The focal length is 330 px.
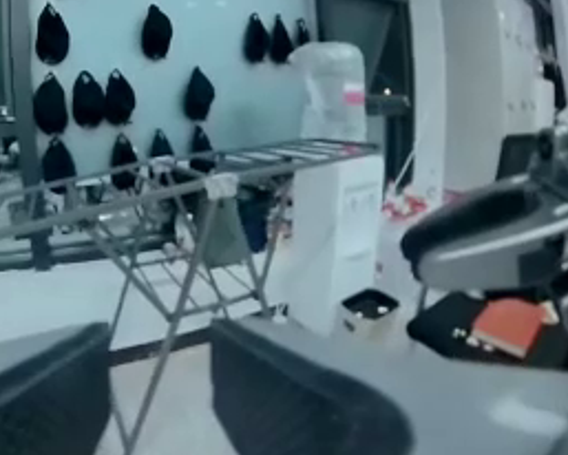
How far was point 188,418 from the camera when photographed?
115.5cm

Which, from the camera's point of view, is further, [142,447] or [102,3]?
[102,3]

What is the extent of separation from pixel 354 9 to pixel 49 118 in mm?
2087

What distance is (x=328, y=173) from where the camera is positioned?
143.8 centimetres

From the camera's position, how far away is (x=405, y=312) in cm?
184.4

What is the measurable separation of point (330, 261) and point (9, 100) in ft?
4.965

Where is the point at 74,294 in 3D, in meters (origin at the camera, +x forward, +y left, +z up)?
(1.151, 0.789, -0.304)

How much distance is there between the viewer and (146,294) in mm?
778

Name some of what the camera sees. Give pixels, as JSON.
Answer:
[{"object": "drying rack", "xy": [188, 180]}]

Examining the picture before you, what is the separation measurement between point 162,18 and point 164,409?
5.384ft

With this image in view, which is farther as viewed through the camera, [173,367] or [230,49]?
[230,49]

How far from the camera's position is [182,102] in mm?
1518

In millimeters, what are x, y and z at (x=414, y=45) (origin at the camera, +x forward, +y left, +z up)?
(2430, -1077, 1307)

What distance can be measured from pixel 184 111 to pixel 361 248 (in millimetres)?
1053

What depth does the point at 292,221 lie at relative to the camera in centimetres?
167.0

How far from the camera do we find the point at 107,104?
48.95 inches

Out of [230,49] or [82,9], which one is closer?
[82,9]

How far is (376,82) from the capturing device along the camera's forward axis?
241.3 cm
